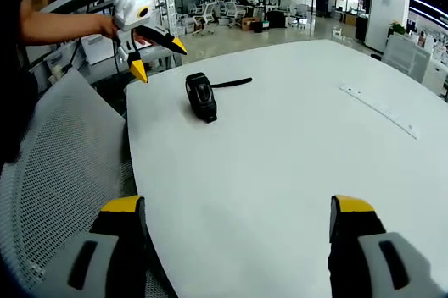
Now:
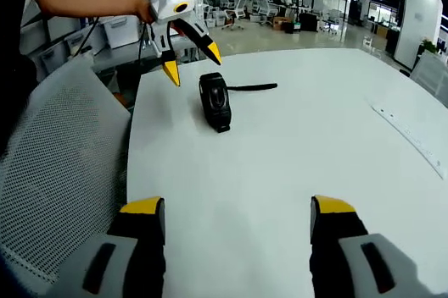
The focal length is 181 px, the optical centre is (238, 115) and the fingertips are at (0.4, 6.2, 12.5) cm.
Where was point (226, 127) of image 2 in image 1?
[213, 117]
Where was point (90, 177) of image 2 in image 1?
[99, 178]
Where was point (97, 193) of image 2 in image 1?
[107, 193]
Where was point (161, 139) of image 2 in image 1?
[157, 137]
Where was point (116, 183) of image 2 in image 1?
[124, 182]
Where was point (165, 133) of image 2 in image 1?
[159, 131]
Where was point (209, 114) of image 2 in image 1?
[197, 108]
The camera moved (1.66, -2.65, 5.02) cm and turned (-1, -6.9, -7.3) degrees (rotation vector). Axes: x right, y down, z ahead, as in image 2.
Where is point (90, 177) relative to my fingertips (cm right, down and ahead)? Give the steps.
In image 1: (99, 178)
Lens distortion: too large to triangulate
Depth by eye ≈ 19.3 cm
Right of the camera ≈ -22.5 cm
Down from the camera ≈ 9.5 cm
Offset = (right, down, depth) - fingertips = (-22.5, 9.5, 19.3) - (0.4, 6.2, 12.5) = (-22.9, 3.3, 6.8) cm
Between the fingers? no
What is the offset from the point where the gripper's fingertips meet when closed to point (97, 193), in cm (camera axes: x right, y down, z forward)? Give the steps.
In image 1: (107, 193)
Lens distortion: too large to triangulate
Depth by eye ≈ 19.1 cm
Right of the camera ≈ -21.4 cm
Down from the camera ≈ 11.9 cm
Offset = (right, down, depth) - fingertips = (-21.4, 11.9, 19.1) - (0.4, 6.2, 12.5) = (-21.8, 5.7, 6.6) cm
Between the fingers? no
